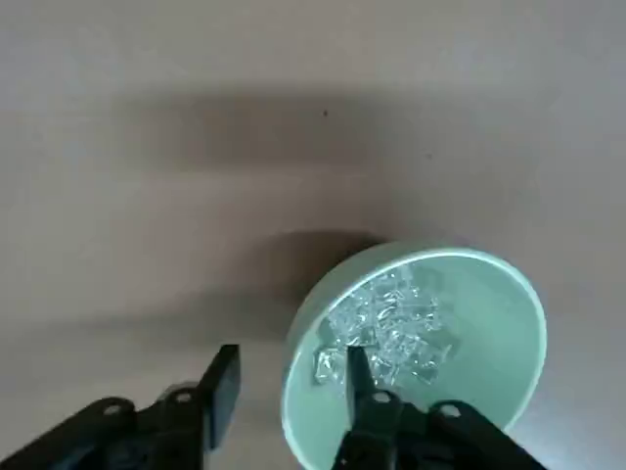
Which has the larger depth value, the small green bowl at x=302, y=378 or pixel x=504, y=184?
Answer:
Pixel x=504, y=184 is deeper.
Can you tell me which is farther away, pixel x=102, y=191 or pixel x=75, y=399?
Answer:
Probably pixel x=75, y=399.
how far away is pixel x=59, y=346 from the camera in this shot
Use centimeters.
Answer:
16.9 cm from the camera.
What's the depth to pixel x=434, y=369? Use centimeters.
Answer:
It's roughly 16.6 cm from the lens.
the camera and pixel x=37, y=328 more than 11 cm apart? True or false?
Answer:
true
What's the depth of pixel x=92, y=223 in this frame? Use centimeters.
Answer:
About 15.7 cm.
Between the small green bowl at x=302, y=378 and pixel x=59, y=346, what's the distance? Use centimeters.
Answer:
The distance is about 11.1 cm.
